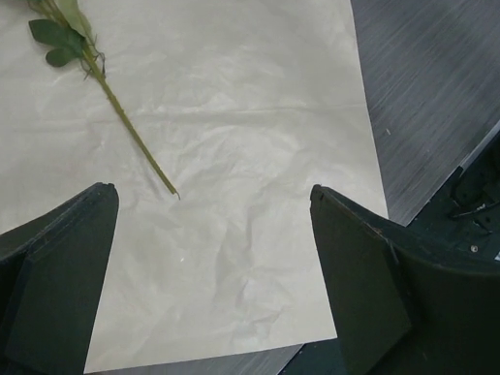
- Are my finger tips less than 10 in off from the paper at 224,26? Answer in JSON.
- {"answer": false}
